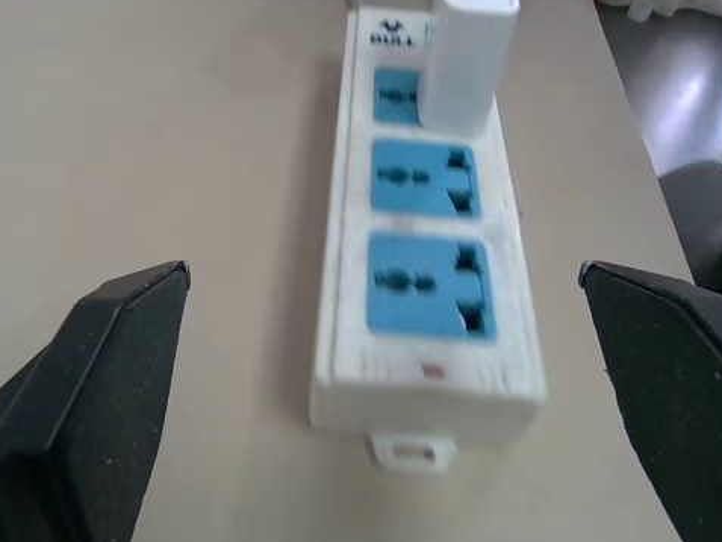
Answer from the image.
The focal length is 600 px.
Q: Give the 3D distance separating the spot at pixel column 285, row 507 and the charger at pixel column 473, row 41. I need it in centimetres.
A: 13 cm
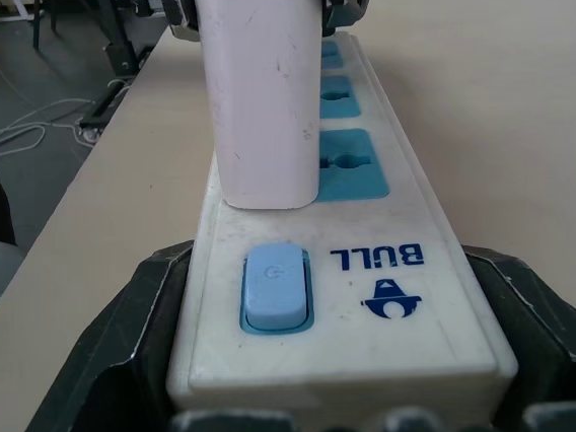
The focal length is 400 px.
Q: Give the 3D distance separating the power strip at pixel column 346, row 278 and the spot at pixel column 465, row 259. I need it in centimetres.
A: 2 cm
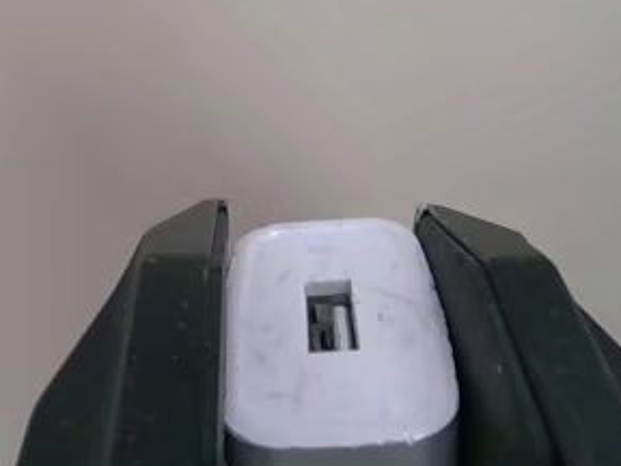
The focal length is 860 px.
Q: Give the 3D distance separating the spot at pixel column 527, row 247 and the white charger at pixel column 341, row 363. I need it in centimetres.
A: 2 cm
